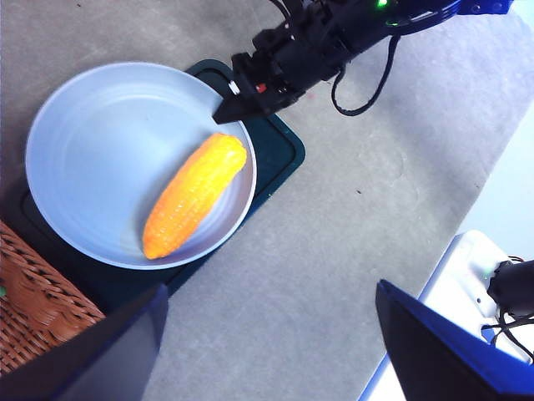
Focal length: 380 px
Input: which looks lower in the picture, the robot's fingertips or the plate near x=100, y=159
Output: In the picture, the robot's fingertips appear lower than the plate near x=100, y=159.
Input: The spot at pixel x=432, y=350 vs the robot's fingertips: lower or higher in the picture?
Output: In the picture, the spot at pixel x=432, y=350 appears lower than the robot's fingertips.
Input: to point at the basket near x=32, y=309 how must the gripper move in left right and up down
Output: Approximately 184 millimeters left and 108 millimeters down.
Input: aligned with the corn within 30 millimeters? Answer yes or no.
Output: no
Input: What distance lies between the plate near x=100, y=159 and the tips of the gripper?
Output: 302 millimeters in a straight line.
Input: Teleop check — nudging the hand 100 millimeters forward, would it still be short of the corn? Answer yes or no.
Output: yes
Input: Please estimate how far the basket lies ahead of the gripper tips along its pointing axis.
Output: Close to 138 millimeters.
